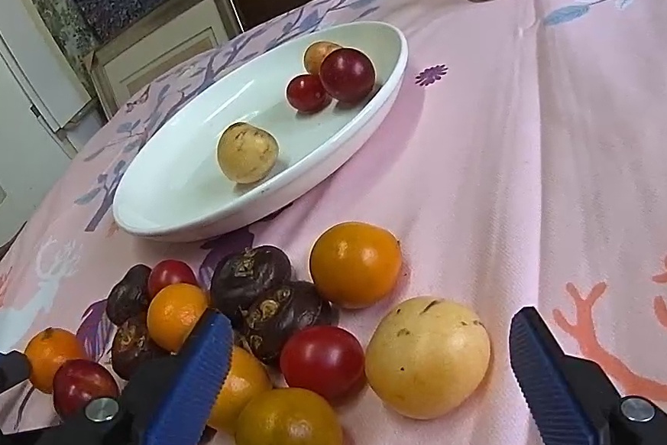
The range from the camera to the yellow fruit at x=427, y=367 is 5 inches.
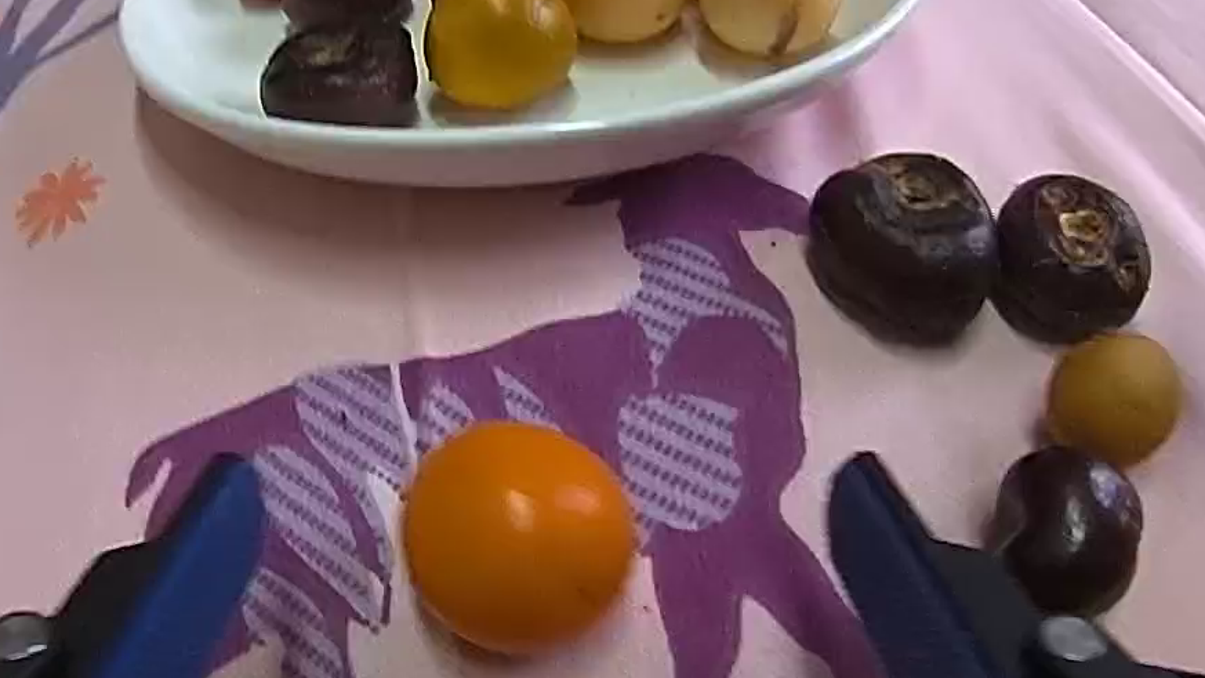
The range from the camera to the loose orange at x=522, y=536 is 5 inches.
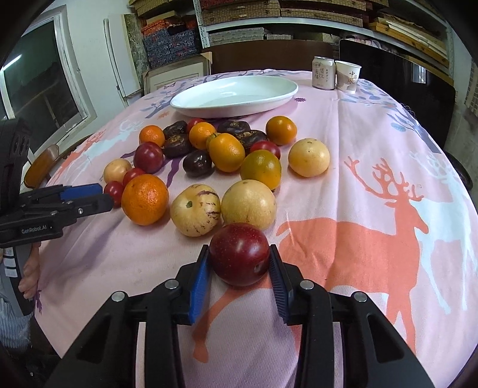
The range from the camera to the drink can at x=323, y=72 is 14 inches.
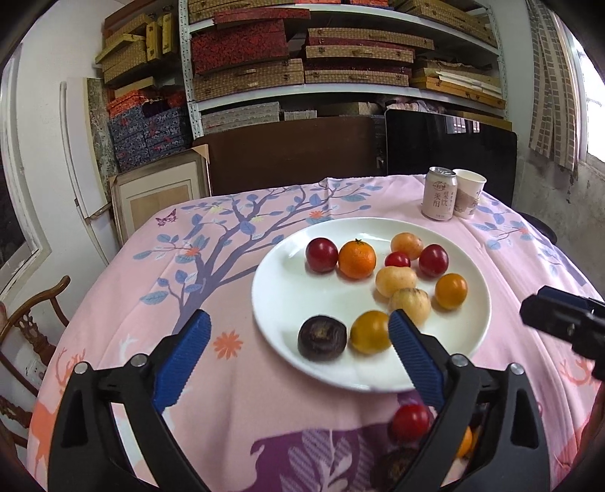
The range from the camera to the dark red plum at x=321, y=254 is 11 inches.
